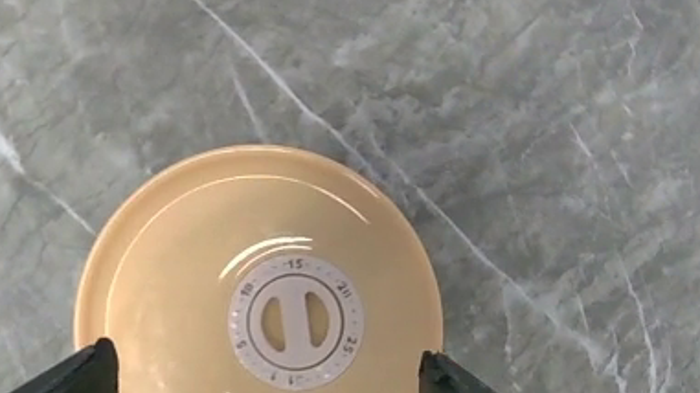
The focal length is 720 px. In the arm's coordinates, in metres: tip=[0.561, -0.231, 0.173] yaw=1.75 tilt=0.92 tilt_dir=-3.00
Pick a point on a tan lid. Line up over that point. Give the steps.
Tan lid: at (258, 285)
Spot straight below the gripper: (267, 344)
Gap right in the picture ≈ -0.004 m
Gap up in the picture ≈ 0.019 m
Picture right, in the arm's axes = (cos(yaw), sin(yaw)) = (cos(1.75), sin(1.75)) = (-0.178, 0.984)
Picture up, in the arm's axes = (-sin(yaw), cos(yaw)) = (-0.984, -0.178)
Move = gap right × picture right + gap up × picture up = -0.004 × (-0.178, 0.984) + 0.019 × (-0.984, -0.178) = (-0.018, -0.007) m
Target = tip + move = (0.561, -0.231) + (-0.018, -0.007) = (0.543, -0.238) m
Distance to move = √((-0.018)² + (-0.007)²) = 0.019 m
Lined up before moving (within 0.02 m)? 0.019 < 0.02, so yes
